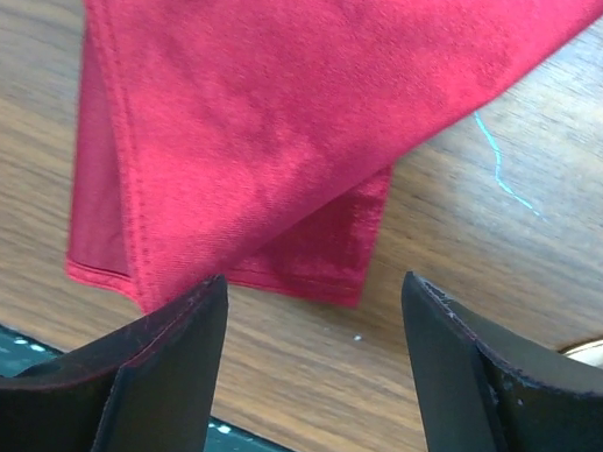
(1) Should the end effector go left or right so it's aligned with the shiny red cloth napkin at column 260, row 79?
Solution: left
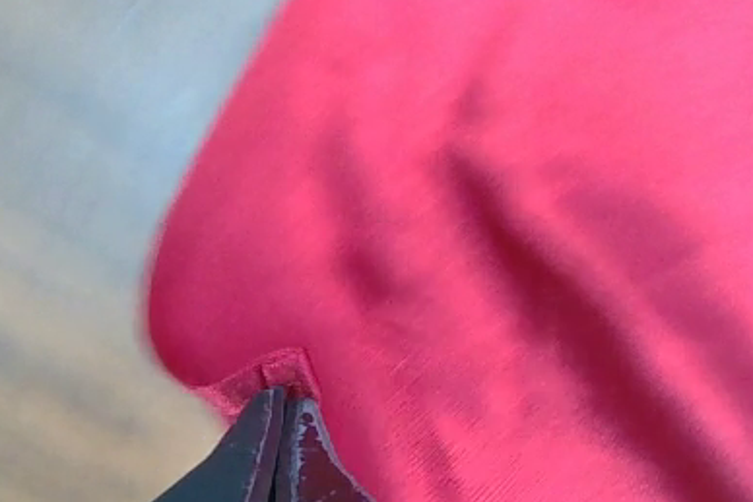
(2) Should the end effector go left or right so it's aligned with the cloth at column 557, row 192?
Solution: right
